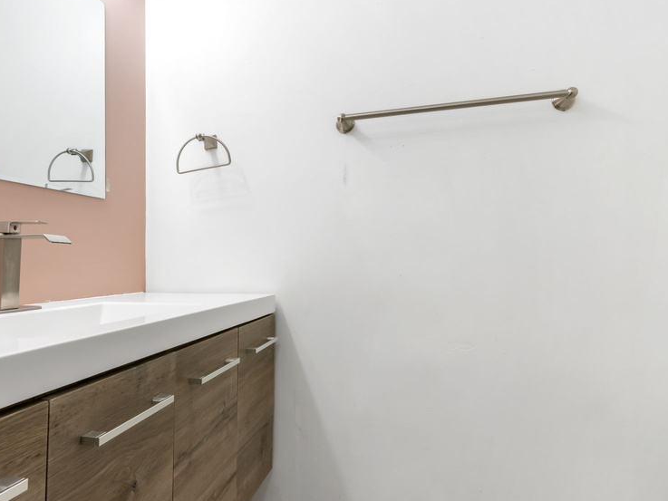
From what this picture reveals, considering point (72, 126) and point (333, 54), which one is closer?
point (72, 126)

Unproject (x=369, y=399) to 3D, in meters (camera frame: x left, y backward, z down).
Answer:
(-0.11, -1.42, 0.48)

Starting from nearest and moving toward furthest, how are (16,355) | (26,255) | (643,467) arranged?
(16,355), (26,255), (643,467)

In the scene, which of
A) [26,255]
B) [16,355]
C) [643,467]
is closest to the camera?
[16,355]

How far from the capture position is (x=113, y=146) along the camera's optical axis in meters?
1.43

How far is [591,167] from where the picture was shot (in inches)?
53.0

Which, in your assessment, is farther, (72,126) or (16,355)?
(72,126)

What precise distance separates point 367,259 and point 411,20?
77 cm

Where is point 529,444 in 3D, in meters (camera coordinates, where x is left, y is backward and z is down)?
(-0.58, -1.35, 0.58)

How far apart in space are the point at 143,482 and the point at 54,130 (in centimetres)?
95

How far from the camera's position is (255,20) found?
1.53 m

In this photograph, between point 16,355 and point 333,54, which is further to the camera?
point 333,54

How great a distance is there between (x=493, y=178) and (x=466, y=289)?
1.13 ft

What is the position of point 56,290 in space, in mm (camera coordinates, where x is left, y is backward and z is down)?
(756, -1165, 109)

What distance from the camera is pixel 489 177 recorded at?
1387mm

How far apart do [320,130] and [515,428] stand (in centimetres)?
111

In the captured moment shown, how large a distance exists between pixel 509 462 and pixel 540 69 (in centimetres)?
118

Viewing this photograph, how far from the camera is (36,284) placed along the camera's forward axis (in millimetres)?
1099

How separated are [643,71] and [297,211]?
108 cm

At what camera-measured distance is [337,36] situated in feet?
4.87

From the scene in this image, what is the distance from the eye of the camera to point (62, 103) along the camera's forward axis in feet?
3.93

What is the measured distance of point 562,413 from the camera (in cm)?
134

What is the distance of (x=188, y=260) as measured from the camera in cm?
155
